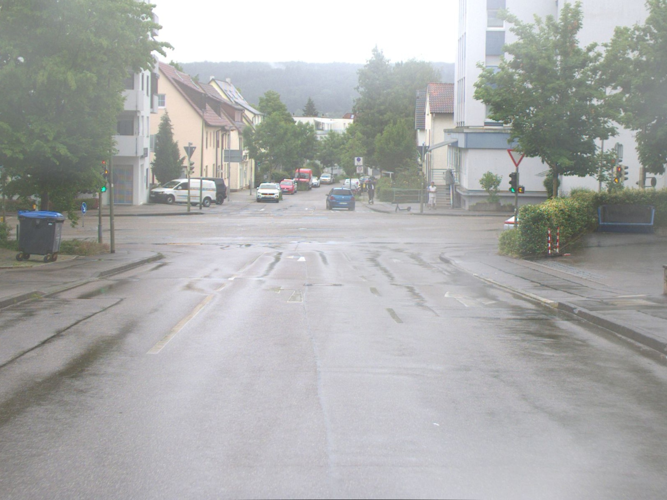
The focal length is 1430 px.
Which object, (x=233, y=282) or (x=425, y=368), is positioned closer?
(x=425, y=368)

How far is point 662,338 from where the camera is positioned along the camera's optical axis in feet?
56.4

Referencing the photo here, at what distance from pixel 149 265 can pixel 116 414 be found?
26.7 m

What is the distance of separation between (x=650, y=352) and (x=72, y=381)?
7.61 meters

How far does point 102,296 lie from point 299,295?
337 centimetres

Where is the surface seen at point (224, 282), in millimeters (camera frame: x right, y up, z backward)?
(-2200, -657, -28817)

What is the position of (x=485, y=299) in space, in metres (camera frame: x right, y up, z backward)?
(2.66, -0.87, -24.88)

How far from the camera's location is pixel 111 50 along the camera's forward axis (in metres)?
43.8

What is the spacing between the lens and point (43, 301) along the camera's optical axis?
23173 millimetres

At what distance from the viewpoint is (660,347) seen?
1689cm

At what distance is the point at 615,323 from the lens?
66.8ft

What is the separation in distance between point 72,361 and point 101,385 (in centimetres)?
192

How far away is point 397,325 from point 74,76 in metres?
23.6

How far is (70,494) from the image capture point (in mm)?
7801

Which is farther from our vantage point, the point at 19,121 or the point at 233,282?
the point at 19,121

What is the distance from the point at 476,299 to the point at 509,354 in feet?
30.9

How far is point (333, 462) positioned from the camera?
872cm

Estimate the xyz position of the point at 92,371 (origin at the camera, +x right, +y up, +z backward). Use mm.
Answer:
(-2305, -1152, -13672)

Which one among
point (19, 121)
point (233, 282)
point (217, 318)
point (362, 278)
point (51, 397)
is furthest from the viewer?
point (19, 121)

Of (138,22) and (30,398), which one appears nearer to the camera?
(30,398)

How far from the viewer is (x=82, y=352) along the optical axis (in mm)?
15390

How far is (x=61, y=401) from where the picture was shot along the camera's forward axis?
1136 centimetres

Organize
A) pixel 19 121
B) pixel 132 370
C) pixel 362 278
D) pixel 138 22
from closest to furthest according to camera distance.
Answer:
pixel 132 370 → pixel 362 278 → pixel 19 121 → pixel 138 22
